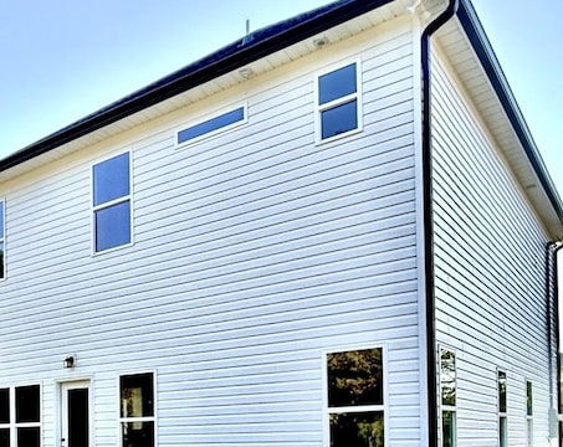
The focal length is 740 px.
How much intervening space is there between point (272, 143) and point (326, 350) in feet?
8.24

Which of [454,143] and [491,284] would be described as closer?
[454,143]

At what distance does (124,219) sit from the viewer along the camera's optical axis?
1027 centimetres

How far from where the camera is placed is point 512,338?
38.4 feet

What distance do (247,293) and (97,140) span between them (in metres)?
3.67

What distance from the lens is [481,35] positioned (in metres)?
8.42

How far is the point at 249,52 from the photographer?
8520 millimetres

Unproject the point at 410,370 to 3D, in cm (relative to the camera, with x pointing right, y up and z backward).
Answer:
(126, -144, -722)

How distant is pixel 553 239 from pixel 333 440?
36.4ft

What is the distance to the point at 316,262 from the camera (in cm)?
813

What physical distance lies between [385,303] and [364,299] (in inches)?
9.8

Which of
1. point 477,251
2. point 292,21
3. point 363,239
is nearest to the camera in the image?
point 363,239

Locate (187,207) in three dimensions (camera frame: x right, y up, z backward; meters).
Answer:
(-1.22, 0.20, -9.48)

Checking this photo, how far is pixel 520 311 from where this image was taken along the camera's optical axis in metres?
12.6

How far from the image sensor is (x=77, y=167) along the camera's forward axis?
11.1 meters

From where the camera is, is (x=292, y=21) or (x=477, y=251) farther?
(x=292, y=21)

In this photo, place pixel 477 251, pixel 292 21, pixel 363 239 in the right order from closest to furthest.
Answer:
1. pixel 363 239
2. pixel 477 251
3. pixel 292 21

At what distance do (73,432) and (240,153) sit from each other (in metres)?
4.92

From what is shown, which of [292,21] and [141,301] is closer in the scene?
[141,301]

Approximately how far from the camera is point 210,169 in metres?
9.29

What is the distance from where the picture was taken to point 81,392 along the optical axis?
10.5 m

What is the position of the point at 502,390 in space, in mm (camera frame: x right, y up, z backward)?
(3173, -2404, -10683)

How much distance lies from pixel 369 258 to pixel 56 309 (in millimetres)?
5500
